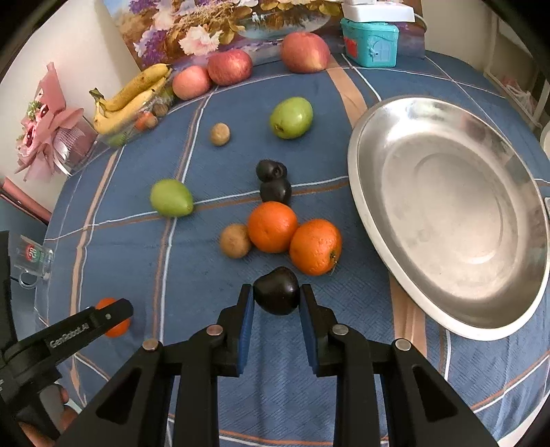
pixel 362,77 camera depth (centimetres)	20.7
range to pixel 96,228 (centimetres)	24.0
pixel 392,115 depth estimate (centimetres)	15.1
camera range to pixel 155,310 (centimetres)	16.5
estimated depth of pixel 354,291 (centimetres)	13.2
